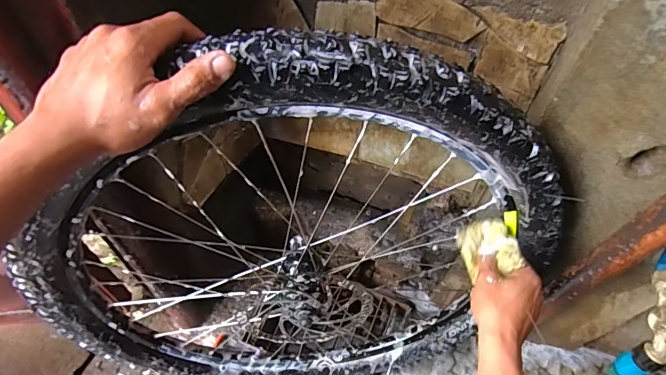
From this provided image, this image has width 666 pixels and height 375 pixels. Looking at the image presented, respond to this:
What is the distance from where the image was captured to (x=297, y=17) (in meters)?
0.559

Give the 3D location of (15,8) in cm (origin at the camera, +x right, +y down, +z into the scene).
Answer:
(-25.6, -14.4, 35.1)

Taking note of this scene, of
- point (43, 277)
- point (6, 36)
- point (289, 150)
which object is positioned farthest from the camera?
point (289, 150)

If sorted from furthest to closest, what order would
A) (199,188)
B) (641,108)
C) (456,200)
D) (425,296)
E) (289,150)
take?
(425,296) → (289,150) → (456,200) → (199,188) → (641,108)

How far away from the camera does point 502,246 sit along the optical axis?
1.642 ft

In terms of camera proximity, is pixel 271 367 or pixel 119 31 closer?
pixel 119 31

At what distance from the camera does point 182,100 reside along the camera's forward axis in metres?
0.303

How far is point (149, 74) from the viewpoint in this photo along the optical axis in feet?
1.003

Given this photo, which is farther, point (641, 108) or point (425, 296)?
point (425, 296)

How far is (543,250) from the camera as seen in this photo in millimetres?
526

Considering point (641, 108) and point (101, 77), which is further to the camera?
point (641, 108)

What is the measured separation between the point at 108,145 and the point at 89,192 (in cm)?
14.1

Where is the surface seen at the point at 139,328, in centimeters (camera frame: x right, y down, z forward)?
(-28.6, 21.0, 62.1)

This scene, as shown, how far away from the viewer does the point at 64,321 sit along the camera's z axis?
53.8cm

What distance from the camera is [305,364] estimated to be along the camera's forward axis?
75.3cm

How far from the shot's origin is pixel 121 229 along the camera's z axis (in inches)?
21.59

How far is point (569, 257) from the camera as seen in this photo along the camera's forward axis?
1.915ft

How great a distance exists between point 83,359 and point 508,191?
2.731 feet

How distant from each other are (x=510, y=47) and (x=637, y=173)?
201 millimetres

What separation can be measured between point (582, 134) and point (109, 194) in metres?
0.534

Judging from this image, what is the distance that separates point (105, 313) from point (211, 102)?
0.397 metres

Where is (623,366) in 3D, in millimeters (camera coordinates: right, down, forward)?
(351, 216, 489)

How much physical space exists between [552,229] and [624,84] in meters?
0.179
